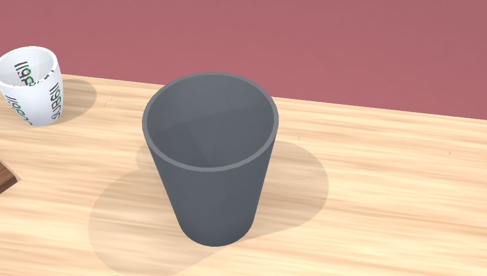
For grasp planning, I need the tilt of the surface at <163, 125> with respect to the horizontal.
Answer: around 83 degrees
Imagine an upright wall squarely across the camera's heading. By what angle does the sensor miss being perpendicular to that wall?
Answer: around 41 degrees
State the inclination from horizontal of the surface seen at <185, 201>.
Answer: around 83 degrees
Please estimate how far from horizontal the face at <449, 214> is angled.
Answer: around 0 degrees
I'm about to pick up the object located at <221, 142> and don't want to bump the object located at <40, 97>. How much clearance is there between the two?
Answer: around 130mm
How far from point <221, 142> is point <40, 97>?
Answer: around 161mm
